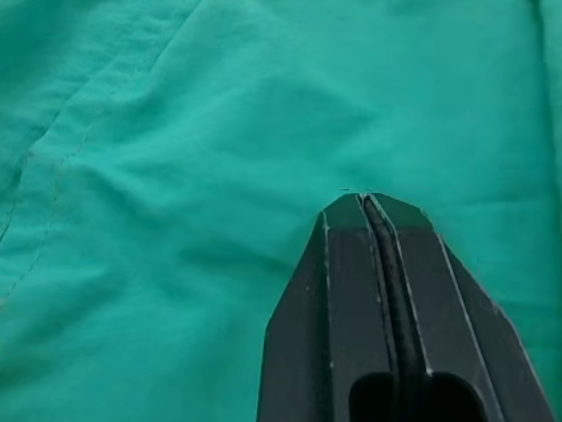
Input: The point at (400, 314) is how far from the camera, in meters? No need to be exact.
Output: ~0.06 m.
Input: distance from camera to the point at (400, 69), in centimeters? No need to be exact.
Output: ~11 cm.
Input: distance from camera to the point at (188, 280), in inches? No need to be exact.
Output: ~4 in.
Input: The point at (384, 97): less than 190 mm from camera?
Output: Yep.
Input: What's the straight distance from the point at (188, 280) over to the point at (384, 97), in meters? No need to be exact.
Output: ~0.06 m.
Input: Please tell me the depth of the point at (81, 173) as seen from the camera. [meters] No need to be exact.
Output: ~0.10 m.
